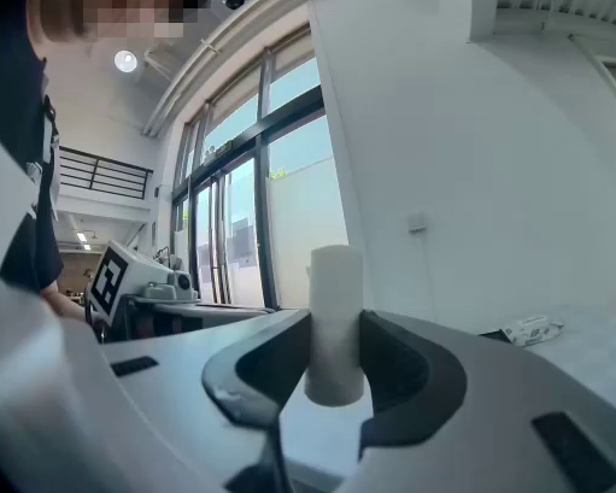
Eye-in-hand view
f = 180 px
<question>need distance the point near 336,301 to the spot at 175,195</question>
<answer>3.94 meters</answer>
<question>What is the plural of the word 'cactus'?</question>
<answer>The plural of 'cactus' is 'cacti' or 'cactuses'.</answer>
<question>the depth at the spot at 443,172?</question>
<answer>0.69 meters</answer>
<question>What's the range from the camera to the spot at 269,99?</question>
<answer>1.84 meters</answer>
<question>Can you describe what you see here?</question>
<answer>A gripper with dark fingers holds a white cylindrical object in a bright, white-walled room with tall dark-framed windows, while a person stands at the left near a device with a black-and-white square marker.</answer>
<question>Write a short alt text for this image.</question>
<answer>Wide-angle view of gripper fingers pinching a white cylinder in a bright room with tall windows.</answer>
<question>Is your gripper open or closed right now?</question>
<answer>It is closed around a white cylindrical object.</answer>
